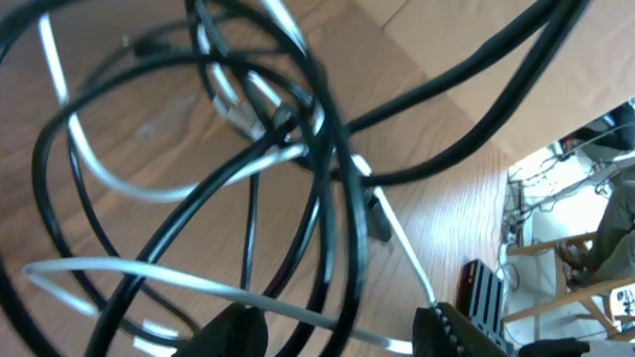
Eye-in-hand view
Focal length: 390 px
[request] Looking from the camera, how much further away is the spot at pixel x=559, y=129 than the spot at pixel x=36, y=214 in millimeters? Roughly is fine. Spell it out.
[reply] four hundred thirty-seven millimetres
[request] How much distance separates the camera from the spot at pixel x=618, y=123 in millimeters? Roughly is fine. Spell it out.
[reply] two thousand nine hundred forty-six millimetres
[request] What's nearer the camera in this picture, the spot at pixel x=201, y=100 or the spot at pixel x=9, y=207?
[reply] the spot at pixel x=9, y=207
